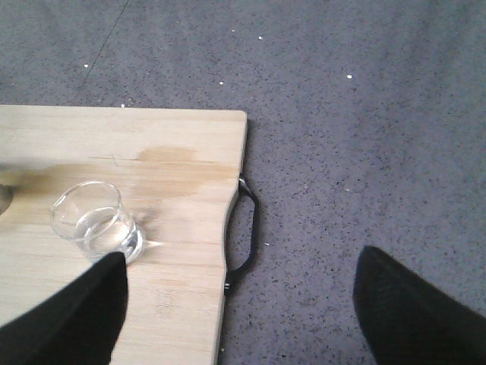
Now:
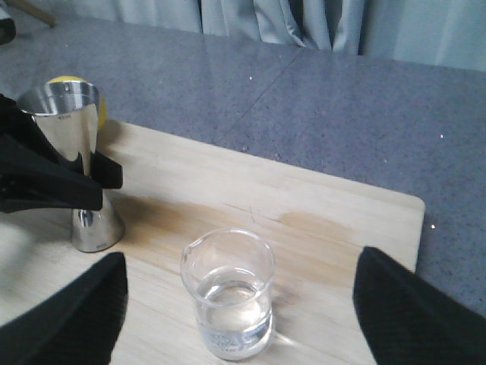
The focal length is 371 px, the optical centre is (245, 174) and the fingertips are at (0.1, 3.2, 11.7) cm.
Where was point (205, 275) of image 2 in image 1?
[78, 221]
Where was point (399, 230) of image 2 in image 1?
[228, 141]
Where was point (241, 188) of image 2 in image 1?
[101, 140]
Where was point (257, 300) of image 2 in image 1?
[124, 223]
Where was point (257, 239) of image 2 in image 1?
[104, 184]
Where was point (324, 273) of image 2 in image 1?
[177, 189]
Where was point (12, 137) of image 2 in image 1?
out of view
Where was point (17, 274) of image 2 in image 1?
out of view
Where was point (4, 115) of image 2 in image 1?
out of view
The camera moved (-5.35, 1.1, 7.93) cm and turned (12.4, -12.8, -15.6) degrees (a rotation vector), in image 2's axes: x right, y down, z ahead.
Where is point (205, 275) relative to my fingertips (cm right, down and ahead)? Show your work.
Match in image 1: (78, 221)
Lens distortion: small
With the camera's turn undone = (78, 221) rotated by (-12.4, 12.8, 15.6) degrees = (148, 264)
Parallax in x = 148 - 205 = -57 px
Pixels from centre = 148 - 245 = -97 px
Depth = (focal length × move right - pixels from centre × move ahead) / parallax = (371 × (-5.35) - (-97) × 7.93) / (-57) = (-1984.85 - (-769.21)) / (-57) = -1215.64 / (-57) = 21.3 cm
Right of the camera = (x - centre x) × depth / focal length = (205 - 245) × 21.3 / 371 = -2.3 cm
Down from the camera = (y - centre y) × depth / focal length = (275 - 174) × 21.3 / 371 = 5.8 cm
Offset = (right, down, depth) - fingertips = (-2.3, 5.8, 21.3) - (0.1, 3.2, 11.7) = (-2.4, 2.6, 9.6) cm
Would closing now pinch that exact spot? no
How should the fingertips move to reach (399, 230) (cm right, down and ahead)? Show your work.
Match in image 1: (228, 141)
Lens distortion: small
With the camera's turn undone = (228, 141) rotated by (-12.4, 12.8, 15.6) degrees = (310, 229)
Parallax in x = 310 - 399 = -89 px
Pixels from centre = 310 - 245 = 65 px
Depth = (focal length × move right - pixels from centre × move ahead) / parallax = (371 × (-5.35) - 65 × 7.93) / (-89) = (-1984.85 - 515.45) / (-89) = -2500.3 / (-89) = 28.1 cm
Right of the camera ≈ 11.5 cm
Down from the camera ≈ 4.2 cm
Offset = (right, down, depth) - fingertips = (11.5, 4.2, 28.1) - (0.1, 3.2, 11.7) = (11.4, 1.0, 16.4) cm
Would closing now pinch that exact spot? no
